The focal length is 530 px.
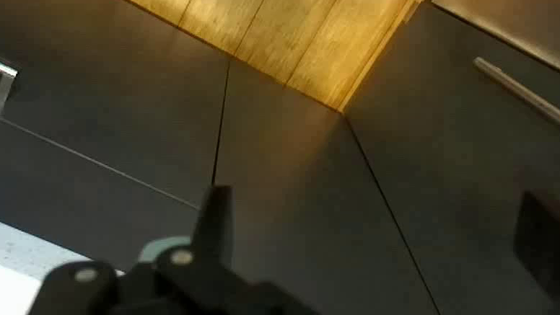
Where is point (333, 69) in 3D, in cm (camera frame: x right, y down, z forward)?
(12.1, -19.9, 119.5)

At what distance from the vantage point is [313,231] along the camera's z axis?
1.971 feet

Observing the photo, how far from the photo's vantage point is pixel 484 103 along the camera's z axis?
2.277ft

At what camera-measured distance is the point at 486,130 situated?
0.657m

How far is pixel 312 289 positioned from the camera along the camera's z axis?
0.494 m

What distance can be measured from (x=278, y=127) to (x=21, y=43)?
40.2 cm

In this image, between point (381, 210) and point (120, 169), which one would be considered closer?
point (120, 169)

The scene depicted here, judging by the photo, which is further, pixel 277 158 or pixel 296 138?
pixel 296 138

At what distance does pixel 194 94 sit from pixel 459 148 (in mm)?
387

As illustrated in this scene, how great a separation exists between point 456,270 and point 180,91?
0.449m

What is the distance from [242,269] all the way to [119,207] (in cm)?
11.8

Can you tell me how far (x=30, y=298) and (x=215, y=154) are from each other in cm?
34.9

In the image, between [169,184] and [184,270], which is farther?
[169,184]

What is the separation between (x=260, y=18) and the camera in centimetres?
114.5

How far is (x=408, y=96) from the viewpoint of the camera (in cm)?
93.4

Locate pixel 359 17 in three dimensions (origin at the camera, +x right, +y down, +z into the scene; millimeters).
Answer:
(172, -307, 1155)

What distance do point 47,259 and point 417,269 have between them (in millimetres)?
449

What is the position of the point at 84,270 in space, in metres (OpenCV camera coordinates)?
(-0.039, 0.023, 0.107)

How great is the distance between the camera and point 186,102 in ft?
2.453

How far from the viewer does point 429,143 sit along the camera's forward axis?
772mm

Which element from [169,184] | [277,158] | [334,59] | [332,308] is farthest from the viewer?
[334,59]

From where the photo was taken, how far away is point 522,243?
6.23 inches

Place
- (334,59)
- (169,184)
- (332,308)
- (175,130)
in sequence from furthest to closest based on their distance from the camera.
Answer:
(334,59) → (175,130) → (169,184) → (332,308)
